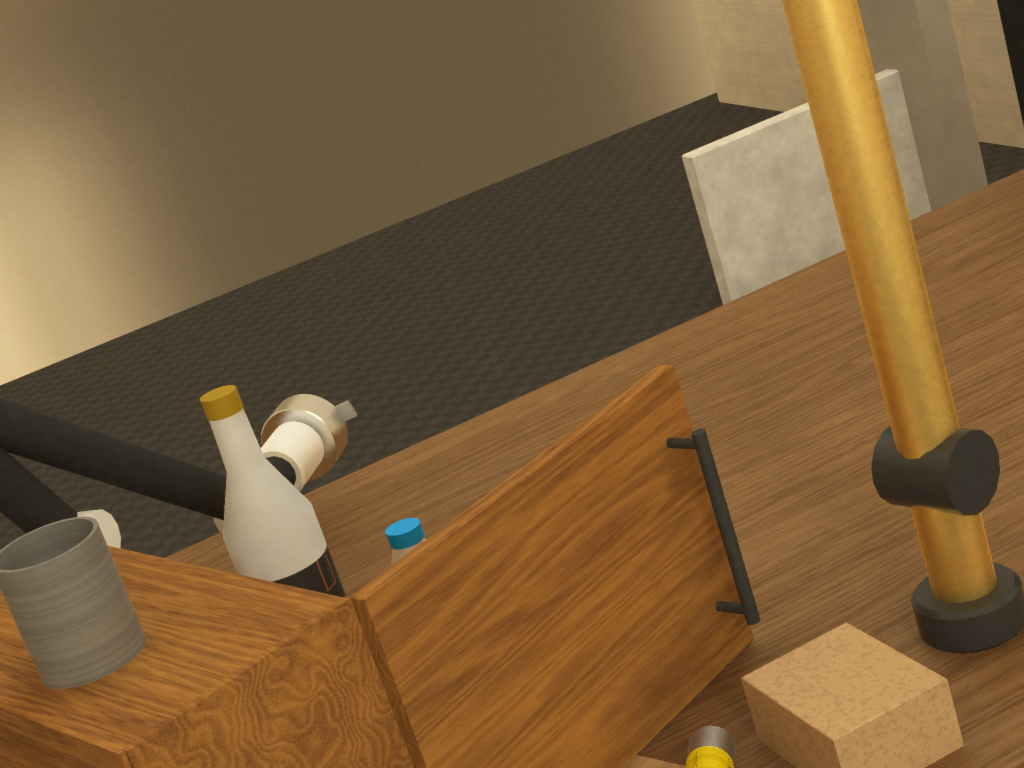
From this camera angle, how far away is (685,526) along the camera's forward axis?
1.329 meters

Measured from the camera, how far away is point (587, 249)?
4.911 meters

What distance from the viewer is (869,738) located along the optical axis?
3.781ft

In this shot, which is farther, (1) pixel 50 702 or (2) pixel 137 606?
(2) pixel 137 606

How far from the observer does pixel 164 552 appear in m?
3.731

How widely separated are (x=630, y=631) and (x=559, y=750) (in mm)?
107

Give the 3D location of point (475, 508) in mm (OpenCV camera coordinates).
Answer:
(-24, 83, 1177)

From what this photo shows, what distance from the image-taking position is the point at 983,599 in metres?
1.283

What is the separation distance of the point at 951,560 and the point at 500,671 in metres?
0.344

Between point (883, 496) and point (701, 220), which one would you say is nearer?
point (883, 496)

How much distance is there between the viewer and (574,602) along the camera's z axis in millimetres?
1239

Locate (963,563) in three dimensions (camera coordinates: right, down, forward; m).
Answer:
(0.326, 0.129, 1.277)

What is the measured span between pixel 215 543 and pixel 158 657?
0.848 metres

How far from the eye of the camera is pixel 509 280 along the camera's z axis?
15.944ft

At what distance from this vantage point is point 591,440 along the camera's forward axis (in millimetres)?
1251

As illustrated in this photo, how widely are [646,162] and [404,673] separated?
4635mm

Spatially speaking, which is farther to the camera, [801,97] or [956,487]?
[801,97]

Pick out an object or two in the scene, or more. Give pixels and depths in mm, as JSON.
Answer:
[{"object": "box", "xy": [852, 705], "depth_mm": 1172}]
